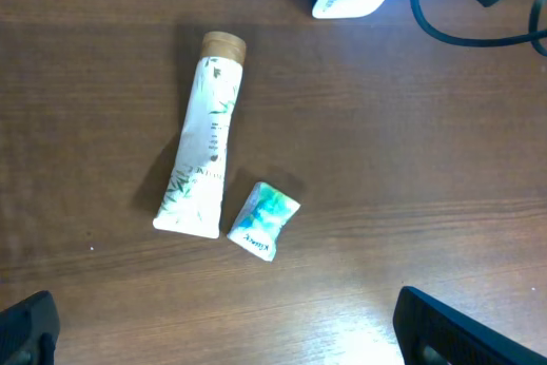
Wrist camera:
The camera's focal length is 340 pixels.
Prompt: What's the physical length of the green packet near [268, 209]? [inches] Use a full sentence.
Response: Judging from the image, the green packet near [268, 209] is about 2.8in long.

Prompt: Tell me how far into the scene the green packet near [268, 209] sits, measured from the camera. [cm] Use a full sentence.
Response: The z-distance from the camera to the green packet near [268, 209] is 36.2cm.

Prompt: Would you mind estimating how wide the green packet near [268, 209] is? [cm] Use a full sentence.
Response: Edge to edge, the green packet near [268, 209] spans 4.7cm.

